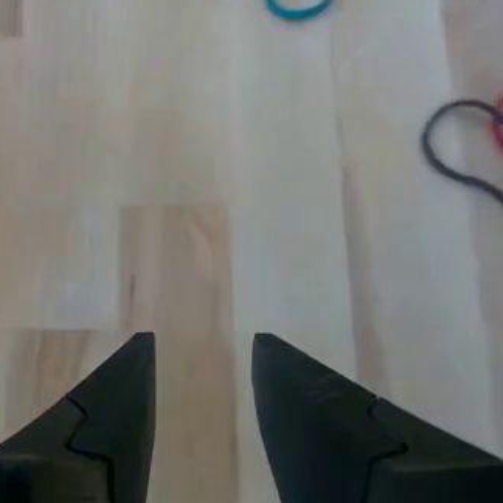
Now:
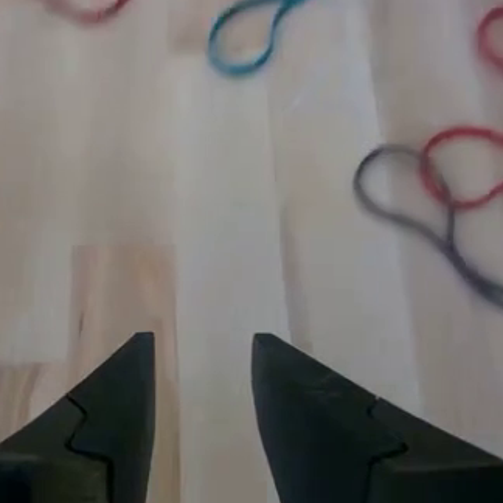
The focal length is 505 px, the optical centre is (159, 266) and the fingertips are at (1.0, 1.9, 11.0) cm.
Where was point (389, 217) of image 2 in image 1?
[459, 178]
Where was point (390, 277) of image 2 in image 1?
[460, 243]
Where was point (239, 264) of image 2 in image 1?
[299, 228]
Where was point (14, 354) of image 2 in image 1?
[61, 319]
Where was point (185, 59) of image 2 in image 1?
[239, 2]
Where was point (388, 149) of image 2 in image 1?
[460, 104]
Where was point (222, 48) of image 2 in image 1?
out of view
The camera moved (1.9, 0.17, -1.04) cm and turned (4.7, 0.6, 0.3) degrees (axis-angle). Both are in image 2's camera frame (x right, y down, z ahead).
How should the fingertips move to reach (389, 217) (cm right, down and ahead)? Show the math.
Match in image 1: (459, 178)
Lens distortion: small
Without the rotation = (459, 178) rotated by (-4.7, -0.6, -0.3) degrees = (448, 219)
Disparity in x = 448 - 389 = 59 px
Pixels from centre = 448 - 159 = 289 px
Depth = (focal length * move right - pixels from centre * move ahead) / disparity = (505 * 1.9 - 289 * (-1.04)) / 59 = (959.5 - (-300.56)) / 59 = 1260.06 / 59 = 21.4 cm
Right of the camera = (x - centre x) * depth / focal length = (389 - 159) * 21.4 / 505 = 9.7 cm
Down from the camera = (y - centre y) * depth / focal length = (217 - 266) * 21.4 / 505 = -2.1 cm
From the fingertips = (right, down, depth) - fingertips = (9.7, -2.1, 21.4) - (1.0, 1.9, 11.0) = (8.7, -4.0, 10.4) cm
Between the fingers? no
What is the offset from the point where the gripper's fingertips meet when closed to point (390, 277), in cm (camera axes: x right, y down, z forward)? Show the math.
Match in image 1: (460, 243)
Lens distortion: small
Without the rotation = (460, 243) rotated by (-4.7, -0.6, -0.3) degrees = (453, 283)
Disparity in x = 453 - 390 = 63 px
Pixels from centre = 453 - 159 = 294 px
Depth = (focal length * move right - pixels from centre * move ahead) / disparity = (505 * 1.9 - 294 * (-1.04)) / 63 = (959.5 - (-305.76)) / 63 = 1265.26 / 63 = 20.1 cm
Right of the camera = (x - centre x) * depth / focal length = (390 - 159) * 20.1 / 505 = 9.2 cm
Down from the camera = (y - centre y) * depth / focal length = (277 - 266) * 20.1 / 505 = 0.4 cm
From the fingertips = (right, down, depth) - fingertips = (9.2, 0.4, 20.1) - (1.0, 1.9, 11.0) = (8.2, -1.5, 9.1) cm
Between the fingers? no
